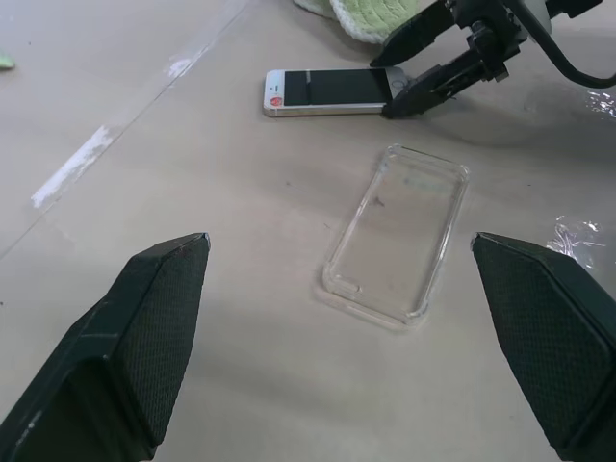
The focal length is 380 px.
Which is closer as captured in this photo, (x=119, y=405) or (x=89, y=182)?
(x=119, y=405)

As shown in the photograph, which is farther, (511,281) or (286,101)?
(286,101)

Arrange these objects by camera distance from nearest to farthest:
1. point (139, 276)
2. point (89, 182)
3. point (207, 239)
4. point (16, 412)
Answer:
1. point (16, 412)
2. point (139, 276)
3. point (207, 239)
4. point (89, 182)

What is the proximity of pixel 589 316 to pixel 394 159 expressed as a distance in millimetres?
220

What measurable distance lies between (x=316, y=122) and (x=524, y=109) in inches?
6.44

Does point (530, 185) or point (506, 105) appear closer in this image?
point (530, 185)

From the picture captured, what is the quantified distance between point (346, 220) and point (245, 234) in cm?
6.4

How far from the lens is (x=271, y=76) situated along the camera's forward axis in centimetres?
32.3

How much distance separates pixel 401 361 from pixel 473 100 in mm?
222

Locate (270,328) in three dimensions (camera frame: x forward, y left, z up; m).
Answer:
(0.202, 0.020, -0.051)

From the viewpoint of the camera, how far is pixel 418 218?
24.2cm

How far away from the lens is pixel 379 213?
0.245 metres

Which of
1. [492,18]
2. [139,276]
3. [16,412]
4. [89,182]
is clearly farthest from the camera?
[89,182]

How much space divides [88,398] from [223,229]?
18.8 cm

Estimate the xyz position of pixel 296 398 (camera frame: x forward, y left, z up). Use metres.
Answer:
(0.181, 0.005, -0.080)

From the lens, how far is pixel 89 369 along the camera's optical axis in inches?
2.20

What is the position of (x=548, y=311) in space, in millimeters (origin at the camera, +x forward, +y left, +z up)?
(70, -45, -15)

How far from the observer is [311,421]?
17.5 cm

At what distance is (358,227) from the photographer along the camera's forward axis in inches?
9.40

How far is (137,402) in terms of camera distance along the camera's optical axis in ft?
0.204

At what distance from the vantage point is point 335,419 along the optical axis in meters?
0.176

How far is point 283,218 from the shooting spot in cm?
24.4
